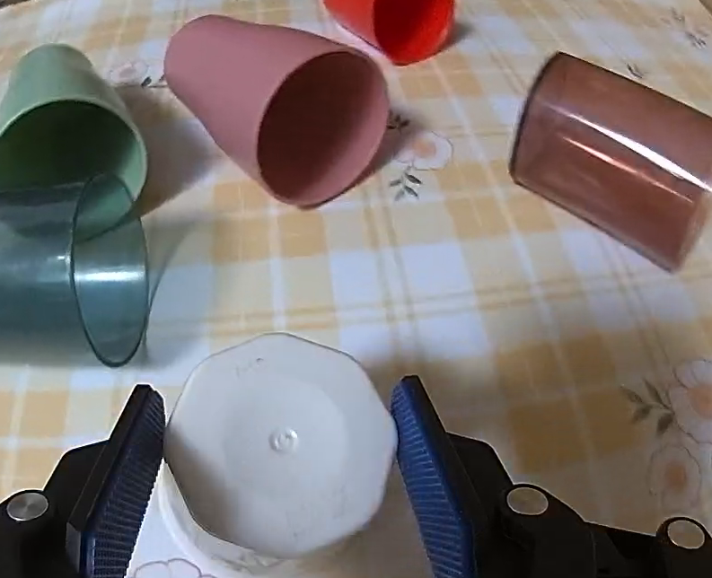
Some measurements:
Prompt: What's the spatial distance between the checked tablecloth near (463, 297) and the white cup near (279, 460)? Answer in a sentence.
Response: The distance from the checked tablecloth near (463, 297) to the white cup near (279, 460) is 133 mm.

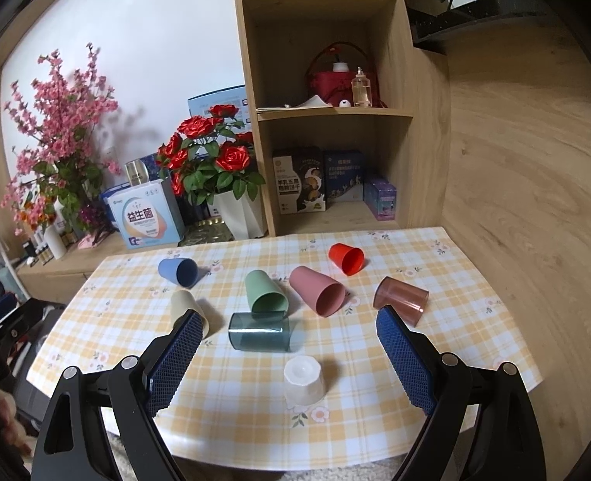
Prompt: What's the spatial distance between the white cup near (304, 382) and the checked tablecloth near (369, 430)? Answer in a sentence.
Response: The distance from the white cup near (304, 382) to the checked tablecloth near (369, 430) is 124 mm.

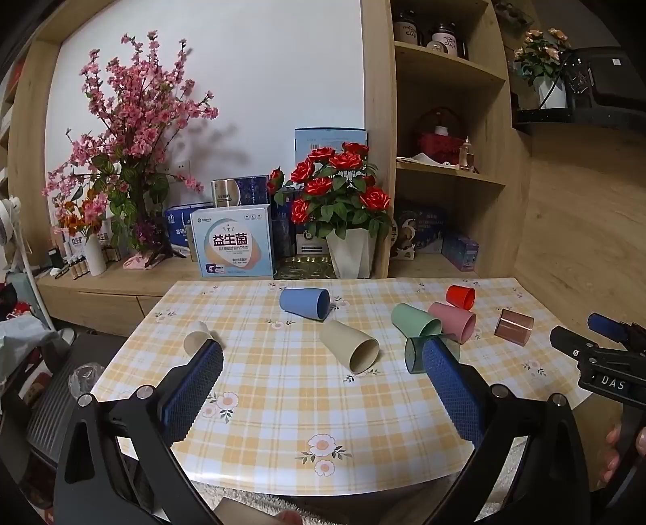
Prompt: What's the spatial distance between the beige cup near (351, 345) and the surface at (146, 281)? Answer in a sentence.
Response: The distance from the beige cup near (351, 345) to the surface at (146, 281) is 843 mm.

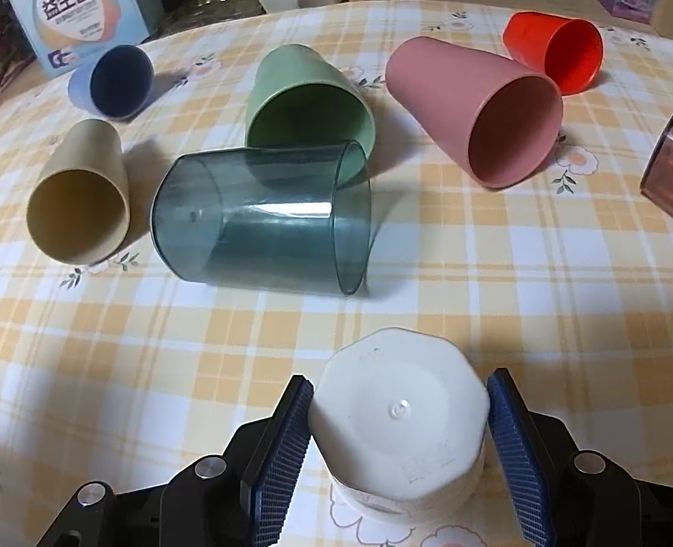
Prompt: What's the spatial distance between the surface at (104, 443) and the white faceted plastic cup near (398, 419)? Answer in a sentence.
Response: The distance from the surface at (104, 443) to the white faceted plastic cup near (398, 419) is 165 mm.

